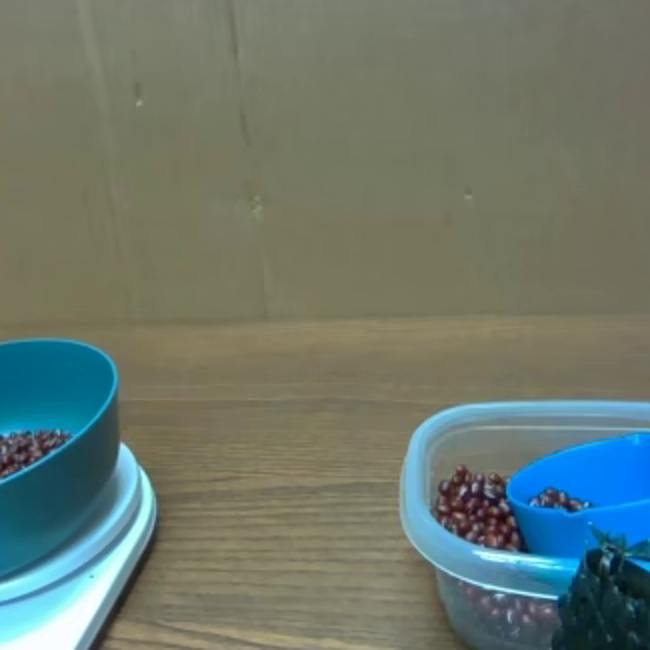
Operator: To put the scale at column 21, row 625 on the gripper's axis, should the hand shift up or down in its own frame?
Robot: down
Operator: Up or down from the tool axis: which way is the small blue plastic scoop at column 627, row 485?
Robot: down
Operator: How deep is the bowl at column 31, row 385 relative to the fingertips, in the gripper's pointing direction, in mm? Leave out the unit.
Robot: 293
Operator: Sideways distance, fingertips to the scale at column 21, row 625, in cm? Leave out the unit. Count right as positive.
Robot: -11.5
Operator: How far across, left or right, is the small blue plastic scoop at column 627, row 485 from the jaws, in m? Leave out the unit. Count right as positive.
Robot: 0.175
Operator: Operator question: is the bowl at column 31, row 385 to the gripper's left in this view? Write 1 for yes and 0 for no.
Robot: 1
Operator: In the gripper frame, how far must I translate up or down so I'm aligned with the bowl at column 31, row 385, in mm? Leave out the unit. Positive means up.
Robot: -125
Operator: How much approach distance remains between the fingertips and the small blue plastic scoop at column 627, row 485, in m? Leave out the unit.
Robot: 0.183
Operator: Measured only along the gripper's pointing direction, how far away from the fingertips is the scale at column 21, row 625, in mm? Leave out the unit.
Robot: 152
